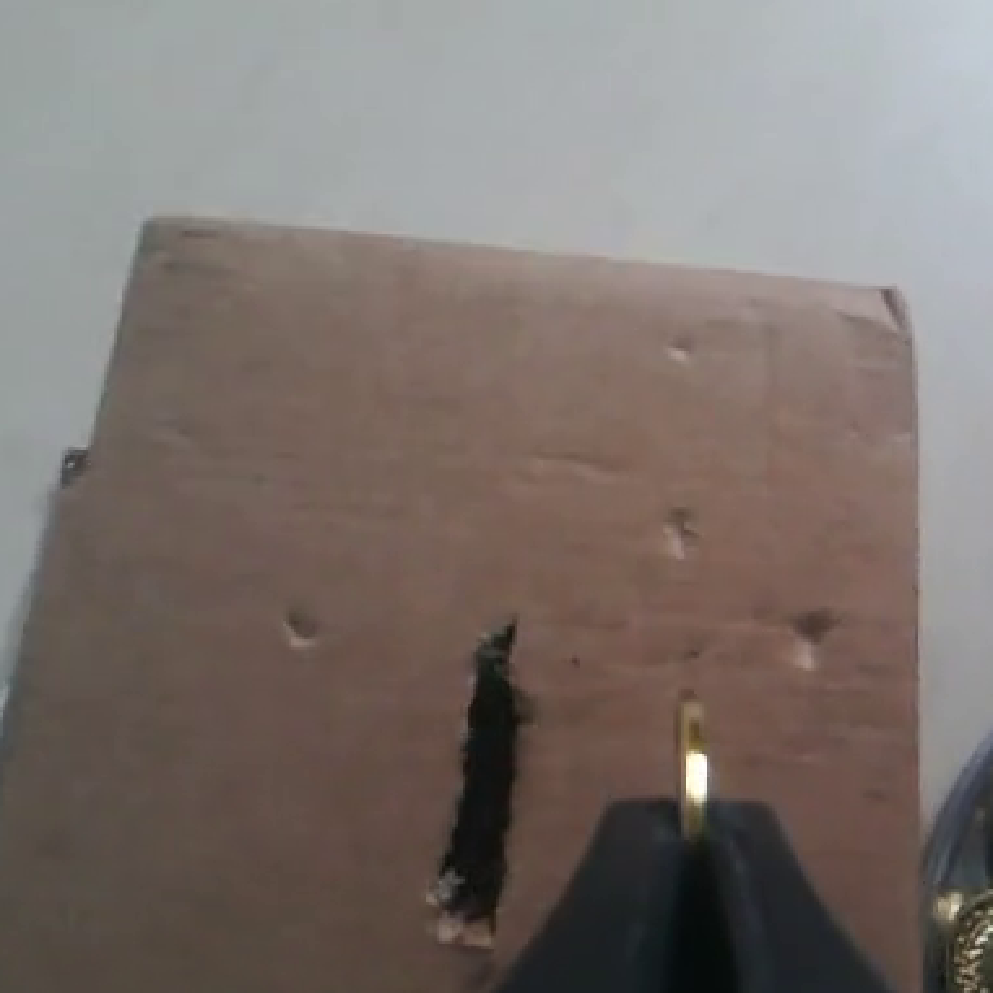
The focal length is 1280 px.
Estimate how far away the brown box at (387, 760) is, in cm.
19.4
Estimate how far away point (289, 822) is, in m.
0.191
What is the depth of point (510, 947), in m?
0.187
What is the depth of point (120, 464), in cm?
20.9
